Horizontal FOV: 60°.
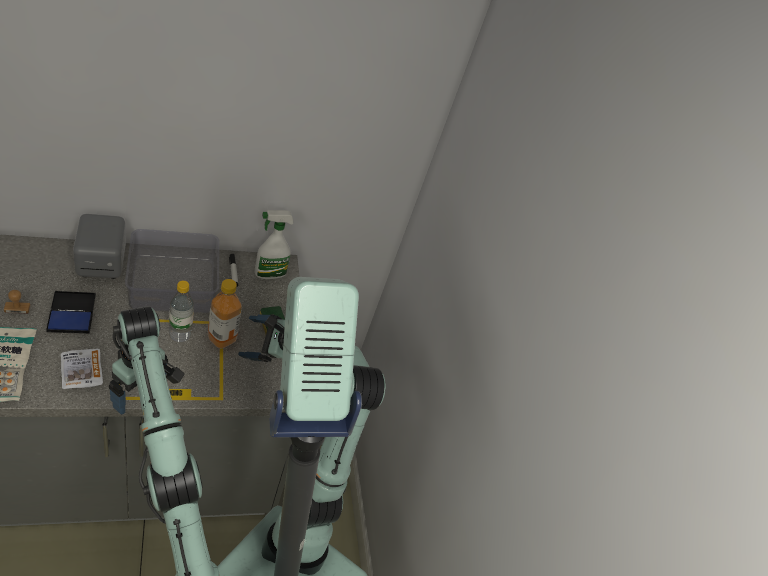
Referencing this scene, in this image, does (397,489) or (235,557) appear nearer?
(235,557)

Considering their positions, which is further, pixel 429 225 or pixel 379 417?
pixel 379 417

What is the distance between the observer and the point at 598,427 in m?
1.196

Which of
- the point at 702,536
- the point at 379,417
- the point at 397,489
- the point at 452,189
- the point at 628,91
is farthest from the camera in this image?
the point at 379,417

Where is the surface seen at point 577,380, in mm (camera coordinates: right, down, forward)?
(368, 176, 1267)

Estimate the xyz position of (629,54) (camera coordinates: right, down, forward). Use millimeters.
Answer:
(431, -410, 1169)

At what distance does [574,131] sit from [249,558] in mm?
1221

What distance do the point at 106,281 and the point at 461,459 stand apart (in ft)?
3.839

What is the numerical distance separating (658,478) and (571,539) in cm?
28.8

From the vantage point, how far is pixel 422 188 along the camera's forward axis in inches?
84.73

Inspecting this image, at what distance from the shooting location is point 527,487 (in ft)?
4.664

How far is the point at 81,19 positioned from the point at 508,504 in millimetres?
1516

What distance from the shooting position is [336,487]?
150.0cm

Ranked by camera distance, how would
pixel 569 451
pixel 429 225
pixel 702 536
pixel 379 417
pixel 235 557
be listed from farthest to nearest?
pixel 379 417, pixel 429 225, pixel 235 557, pixel 569 451, pixel 702 536

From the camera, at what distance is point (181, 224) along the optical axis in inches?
83.37

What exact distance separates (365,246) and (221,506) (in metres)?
1.041

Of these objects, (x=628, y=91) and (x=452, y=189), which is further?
(x=452, y=189)

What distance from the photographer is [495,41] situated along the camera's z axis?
169.1 cm

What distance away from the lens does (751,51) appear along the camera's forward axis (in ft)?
2.999

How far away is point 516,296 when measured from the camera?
59.58 inches

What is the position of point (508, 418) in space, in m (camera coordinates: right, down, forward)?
(0.284, 0.297, 1.518)

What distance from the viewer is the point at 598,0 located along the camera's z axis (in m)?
1.268

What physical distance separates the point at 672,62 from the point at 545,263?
473mm
